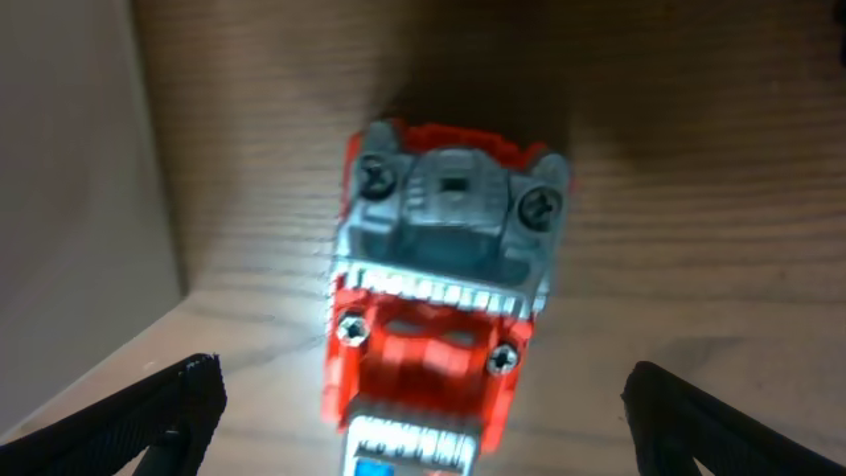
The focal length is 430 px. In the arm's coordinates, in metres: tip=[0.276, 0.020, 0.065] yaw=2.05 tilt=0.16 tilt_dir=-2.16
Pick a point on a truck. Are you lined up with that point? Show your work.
Truck: at (443, 291)
Spot straight below the gripper: (421, 368)
Offset right in the picture ≈ 0.004 m
Offset up in the picture ≈ 0.018 m
Picture right, in the arm's axes = (cos(yaw), sin(yaw)) = (cos(2.05), sin(2.05)) = (-0.461, 0.887)
Picture up, in the arm's axes = (-sin(yaw), cos(yaw)) = (-0.887, -0.461)
Move = offset right × picture right + offset up × picture up = 0.004 × (-0.461, 0.887) + 0.018 × (-0.887, -0.461) = (-0.018, -0.005) m
New position = tip + move = (0.276, 0.020) + (-0.018, -0.005) = (0.258, 0.015) m
Length of the move = √((-0.018)² + (-0.005)²) = 0.019 m
Lined up (within 0.02 m)? 0.019 < 0.02, so yes
